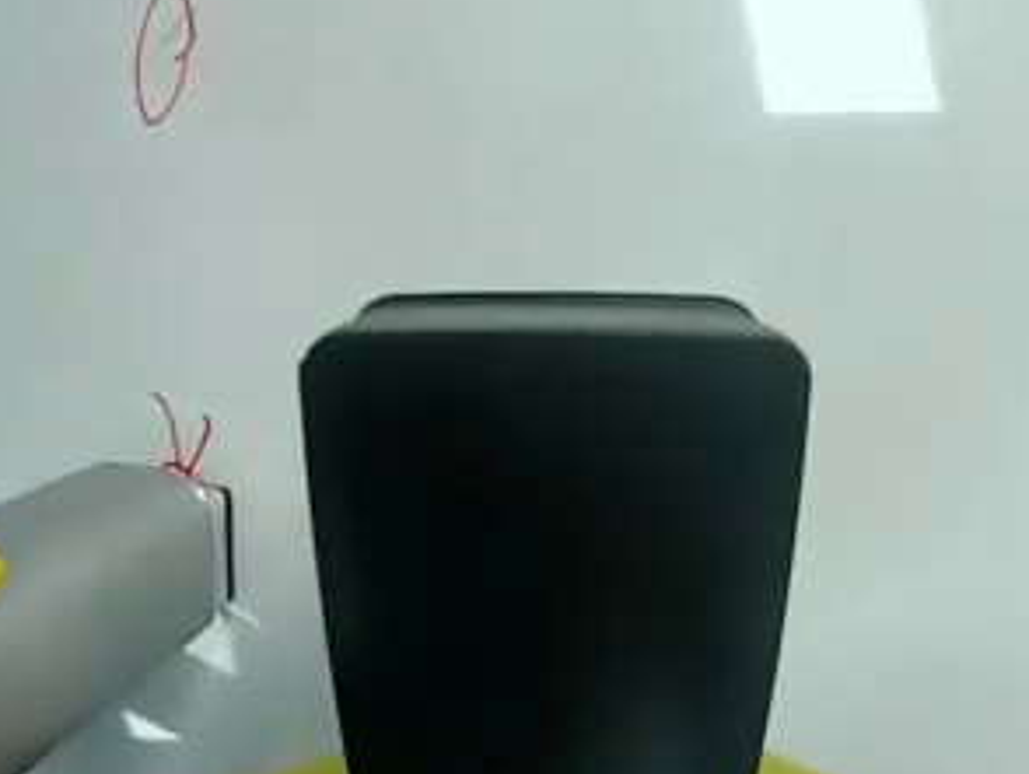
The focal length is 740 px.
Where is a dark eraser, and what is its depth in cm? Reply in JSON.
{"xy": [554, 649], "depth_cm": 7.8}
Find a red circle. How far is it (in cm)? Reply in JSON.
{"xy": [162, 50], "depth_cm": 17.9}
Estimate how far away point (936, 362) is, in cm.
17.9
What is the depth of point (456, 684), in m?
0.079
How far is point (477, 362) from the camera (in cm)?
6.9
